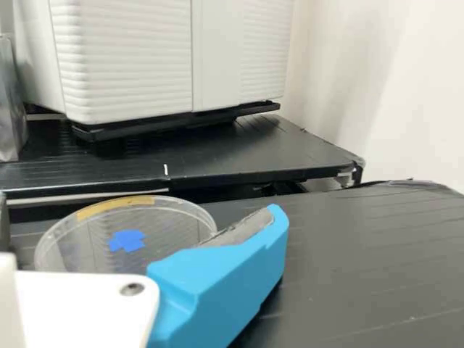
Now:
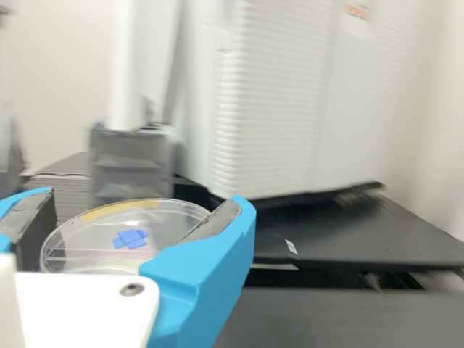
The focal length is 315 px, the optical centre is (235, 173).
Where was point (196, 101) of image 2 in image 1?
[32, 1]
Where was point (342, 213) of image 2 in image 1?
[235, 135]
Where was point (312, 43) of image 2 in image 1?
out of view
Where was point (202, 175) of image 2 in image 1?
[57, 97]
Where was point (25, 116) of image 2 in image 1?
out of view
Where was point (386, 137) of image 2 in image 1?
[276, 50]
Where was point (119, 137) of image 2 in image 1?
out of view
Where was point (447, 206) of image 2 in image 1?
[334, 118]
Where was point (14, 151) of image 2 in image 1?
out of view
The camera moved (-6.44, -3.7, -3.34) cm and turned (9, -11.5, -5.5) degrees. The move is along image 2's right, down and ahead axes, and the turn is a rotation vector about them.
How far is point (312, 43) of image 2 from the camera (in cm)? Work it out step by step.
In image 1: out of view, so can't triangulate
Depth ≈ 35.6 cm
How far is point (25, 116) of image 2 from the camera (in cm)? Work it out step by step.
In image 1: out of view, so can't triangulate
Depth ≈ 87.6 cm
